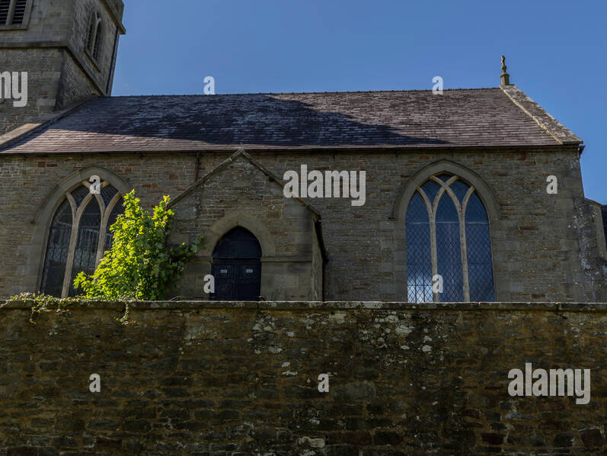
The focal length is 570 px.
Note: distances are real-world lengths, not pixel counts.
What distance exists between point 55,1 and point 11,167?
9.67 meters

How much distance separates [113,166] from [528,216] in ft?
37.2

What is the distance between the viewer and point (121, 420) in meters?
7.33

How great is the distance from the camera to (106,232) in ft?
51.5

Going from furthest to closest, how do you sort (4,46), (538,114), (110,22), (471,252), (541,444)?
(110,22)
(4,46)
(538,114)
(471,252)
(541,444)

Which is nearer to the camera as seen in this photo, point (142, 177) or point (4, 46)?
point (142, 177)

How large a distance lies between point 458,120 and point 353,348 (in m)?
11.7

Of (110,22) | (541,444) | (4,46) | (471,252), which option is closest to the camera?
(541,444)

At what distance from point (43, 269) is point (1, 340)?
27.2 feet

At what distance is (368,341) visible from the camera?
24.6 ft

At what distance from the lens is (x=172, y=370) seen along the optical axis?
24.7 feet

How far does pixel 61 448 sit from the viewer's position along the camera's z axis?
7.29 metres

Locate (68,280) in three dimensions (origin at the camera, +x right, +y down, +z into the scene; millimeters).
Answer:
(-6253, 1390, 15506)

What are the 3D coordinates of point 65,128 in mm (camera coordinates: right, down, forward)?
(-7637, -3207, 18637)

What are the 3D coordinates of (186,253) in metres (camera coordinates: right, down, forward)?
(-2.31, 0.51, 11.45)

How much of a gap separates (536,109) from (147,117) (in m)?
12.7

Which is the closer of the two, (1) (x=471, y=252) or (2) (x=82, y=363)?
(2) (x=82, y=363)

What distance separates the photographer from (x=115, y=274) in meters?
11.8

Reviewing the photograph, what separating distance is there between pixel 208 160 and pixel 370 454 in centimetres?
1057

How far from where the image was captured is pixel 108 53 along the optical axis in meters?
26.3

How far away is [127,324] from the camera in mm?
7766

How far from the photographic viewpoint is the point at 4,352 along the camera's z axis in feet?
25.6
